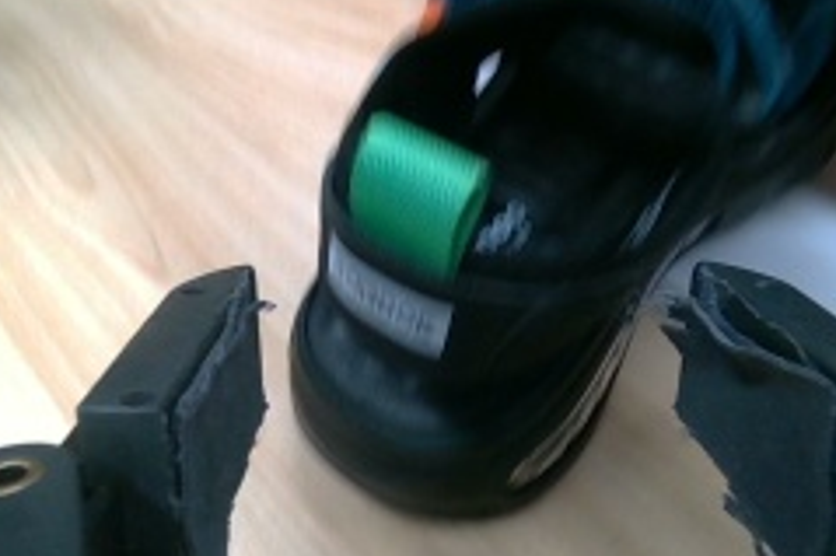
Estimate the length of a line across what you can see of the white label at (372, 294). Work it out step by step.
Physical size: about 2.7 cm
Endpoints: (330, 269), (444, 336)
Size in pixels = sqrt((444 - 330)^2 + (336 - 269)^2) = 132 px
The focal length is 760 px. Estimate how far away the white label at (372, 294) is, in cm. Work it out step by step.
Depth = focal length * physical size / size in pixels = 760 * 2.7 / 132 = 15.5 cm
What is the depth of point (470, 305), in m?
0.138
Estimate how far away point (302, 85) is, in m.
0.270
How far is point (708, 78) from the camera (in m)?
0.156
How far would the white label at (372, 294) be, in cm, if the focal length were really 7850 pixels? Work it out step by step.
Depth = focal length * physical size / size in pixels = 7850 * 2.7 / 132 = 160.6 cm
